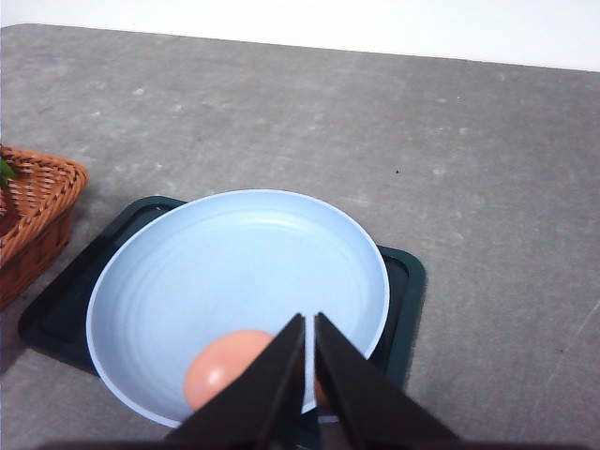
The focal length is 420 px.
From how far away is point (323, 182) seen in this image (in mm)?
414

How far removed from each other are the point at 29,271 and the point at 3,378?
3.22 inches

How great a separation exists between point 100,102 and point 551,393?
0.569m

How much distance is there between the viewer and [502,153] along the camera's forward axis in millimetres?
436

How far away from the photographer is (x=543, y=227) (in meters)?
0.358

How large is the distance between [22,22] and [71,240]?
665mm

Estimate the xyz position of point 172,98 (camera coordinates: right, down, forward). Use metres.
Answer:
(-0.175, -0.161, 0.548)

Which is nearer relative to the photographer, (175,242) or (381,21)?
(175,242)

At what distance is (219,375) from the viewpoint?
224mm

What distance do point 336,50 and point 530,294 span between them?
473 mm

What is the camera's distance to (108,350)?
26.2 centimetres

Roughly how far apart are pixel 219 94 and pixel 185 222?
0.888 ft

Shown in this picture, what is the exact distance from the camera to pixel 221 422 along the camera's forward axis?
0.228 feet

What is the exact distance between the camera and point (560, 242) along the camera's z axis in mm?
345

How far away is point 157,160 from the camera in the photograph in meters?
0.450

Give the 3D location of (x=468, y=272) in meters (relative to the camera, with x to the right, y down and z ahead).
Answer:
(0.123, 0.037, 0.327)

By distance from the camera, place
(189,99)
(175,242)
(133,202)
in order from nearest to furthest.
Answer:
(175,242), (133,202), (189,99)

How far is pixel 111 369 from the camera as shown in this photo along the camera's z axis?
0.250 meters

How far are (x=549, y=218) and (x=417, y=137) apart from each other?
16.0 centimetres

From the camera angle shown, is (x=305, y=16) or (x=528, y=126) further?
(x=305, y=16)

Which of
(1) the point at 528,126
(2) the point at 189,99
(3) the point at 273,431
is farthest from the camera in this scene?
(2) the point at 189,99

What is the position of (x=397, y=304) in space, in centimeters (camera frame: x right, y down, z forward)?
(6.4, 5.7, 30.2)

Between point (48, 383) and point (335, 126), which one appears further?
point (335, 126)
